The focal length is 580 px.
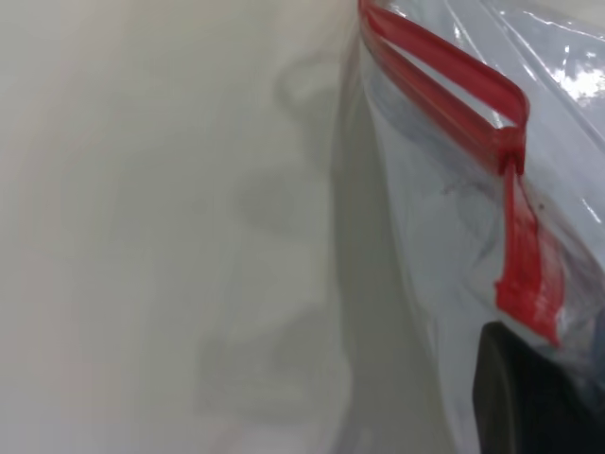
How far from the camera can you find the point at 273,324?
25.3 cm

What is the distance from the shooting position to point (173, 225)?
27.7 cm

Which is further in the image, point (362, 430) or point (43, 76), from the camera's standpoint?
point (43, 76)

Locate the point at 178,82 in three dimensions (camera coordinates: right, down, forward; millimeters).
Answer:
(-73, -84, 323)

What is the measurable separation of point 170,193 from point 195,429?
115 millimetres

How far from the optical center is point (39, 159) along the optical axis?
294 mm

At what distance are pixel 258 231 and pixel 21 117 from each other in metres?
0.143

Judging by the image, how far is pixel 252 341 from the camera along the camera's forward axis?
249mm

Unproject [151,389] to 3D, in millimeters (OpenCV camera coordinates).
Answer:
(-64, 63, 238)

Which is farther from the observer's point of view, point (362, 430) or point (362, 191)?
point (362, 191)

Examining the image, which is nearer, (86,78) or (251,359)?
(251,359)

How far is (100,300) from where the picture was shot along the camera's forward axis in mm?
257

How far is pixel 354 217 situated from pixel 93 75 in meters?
0.168

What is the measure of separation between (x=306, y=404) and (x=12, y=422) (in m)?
0.115

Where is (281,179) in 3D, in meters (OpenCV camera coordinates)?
(-0.014, -0.028, 0.293)

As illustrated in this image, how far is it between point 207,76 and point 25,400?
0.189 metres

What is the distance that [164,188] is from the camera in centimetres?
28.8

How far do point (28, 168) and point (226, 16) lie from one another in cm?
14.6

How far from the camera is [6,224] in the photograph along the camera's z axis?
274mm

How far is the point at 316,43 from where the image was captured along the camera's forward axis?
13.48 inches

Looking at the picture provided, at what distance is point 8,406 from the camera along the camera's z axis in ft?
0.760
